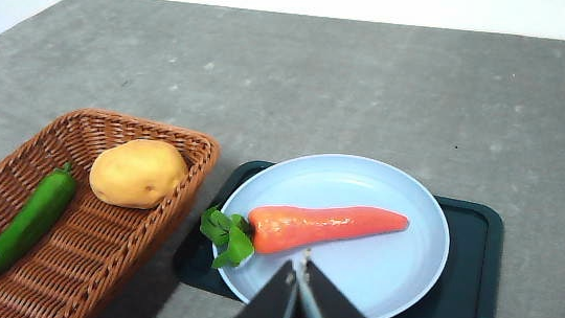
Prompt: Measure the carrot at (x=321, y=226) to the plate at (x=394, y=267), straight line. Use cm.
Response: They're about 6.9 cm apart.

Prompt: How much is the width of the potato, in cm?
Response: Close to 8.8 cm.

